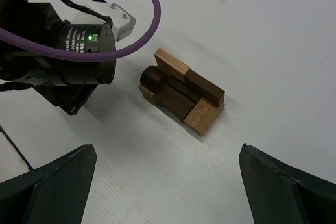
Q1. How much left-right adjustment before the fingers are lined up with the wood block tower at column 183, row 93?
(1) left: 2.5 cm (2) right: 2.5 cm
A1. 2

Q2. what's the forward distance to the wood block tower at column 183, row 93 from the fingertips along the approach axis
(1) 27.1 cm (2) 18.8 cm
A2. 2

